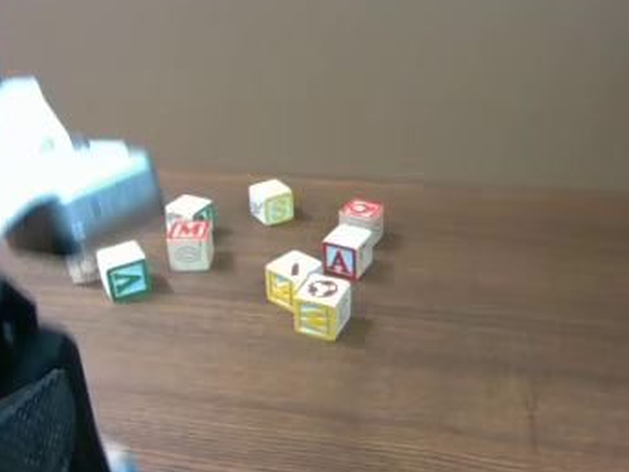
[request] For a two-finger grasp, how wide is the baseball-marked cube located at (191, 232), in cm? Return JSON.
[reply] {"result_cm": 3.6}
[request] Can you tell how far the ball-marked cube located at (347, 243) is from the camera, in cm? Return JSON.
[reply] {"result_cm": 46.0}
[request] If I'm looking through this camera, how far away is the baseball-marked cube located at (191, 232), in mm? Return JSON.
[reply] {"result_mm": 476}
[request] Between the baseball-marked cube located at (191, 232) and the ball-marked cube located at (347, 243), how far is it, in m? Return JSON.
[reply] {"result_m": 0.126}
